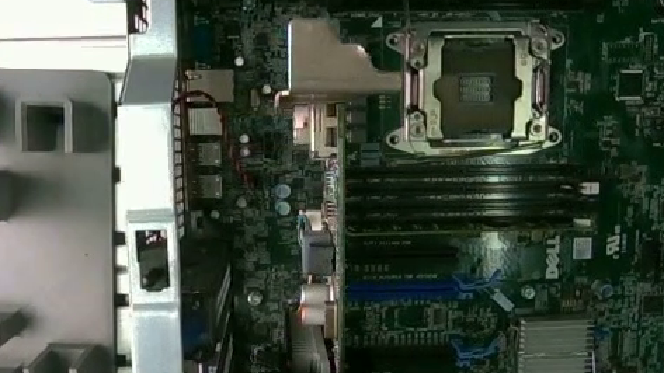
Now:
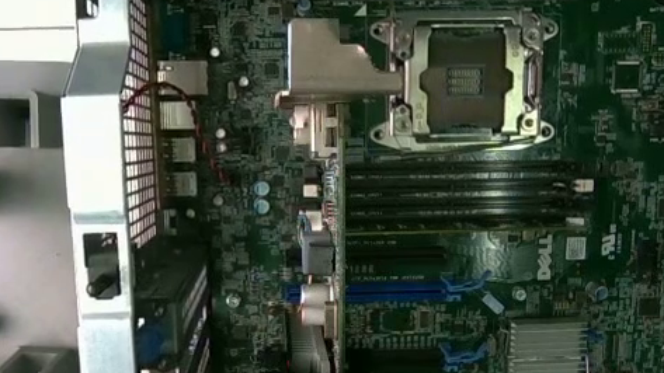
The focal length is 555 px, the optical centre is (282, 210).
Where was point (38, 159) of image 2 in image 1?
[68, 163]
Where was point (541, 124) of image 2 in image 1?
[548, 129]
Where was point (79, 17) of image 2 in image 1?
[130, 32]
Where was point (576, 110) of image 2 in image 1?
[582, 116]
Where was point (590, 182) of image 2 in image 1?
[596, 185]
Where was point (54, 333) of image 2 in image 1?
[81, 330]
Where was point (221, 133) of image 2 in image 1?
[244, 139]
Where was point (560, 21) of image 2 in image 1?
[567, 32]
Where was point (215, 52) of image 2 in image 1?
[239, 61]
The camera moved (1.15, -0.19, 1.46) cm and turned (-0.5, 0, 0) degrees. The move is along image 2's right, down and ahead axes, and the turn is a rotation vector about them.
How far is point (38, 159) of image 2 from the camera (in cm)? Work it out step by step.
In image 1: (68, 163)
Lens distortion: small
Without the rotation = (68, 163) rotated by (0.5, 0, 0) degrees = (68, 158)
Disparity in x = 68 - 38 = 30 px
Pixels from centre = 68 - 282 = -214 px
Depth = (focal length * move right - pixels from centre * move ahead) / disparity = (555 * 1.15 - (-214) * 1.46) / 30 = (638.25 - (-312.44)) / 30 = 950.69 / 30 = 31.7 cm
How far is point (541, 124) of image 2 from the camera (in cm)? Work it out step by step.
In image 1: (548, 129)
Lens distortion: small
Without the rotation = (548, 129) rotated by (0.5, 0, 0) degrees = (548, 124)
Disparity in x = 548 - 541 = 7 px, too small to triangulate
Depth by eye ~ 30.5 cm
